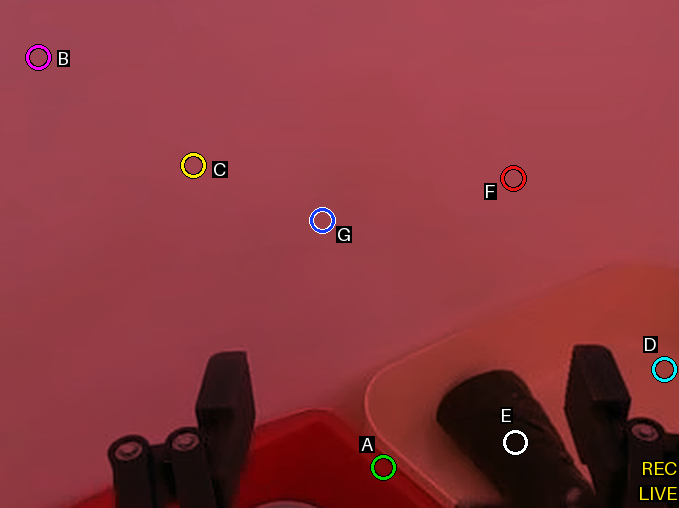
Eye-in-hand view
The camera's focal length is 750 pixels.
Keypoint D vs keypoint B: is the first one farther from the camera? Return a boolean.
true
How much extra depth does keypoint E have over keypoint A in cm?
6.8 centimeters
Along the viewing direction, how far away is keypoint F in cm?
46.0 centimeters
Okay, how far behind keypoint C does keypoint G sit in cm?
5.6 centimeters
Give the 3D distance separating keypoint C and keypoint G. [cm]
7.9 centimeters
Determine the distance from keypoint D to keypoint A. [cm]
32.7 centimeters
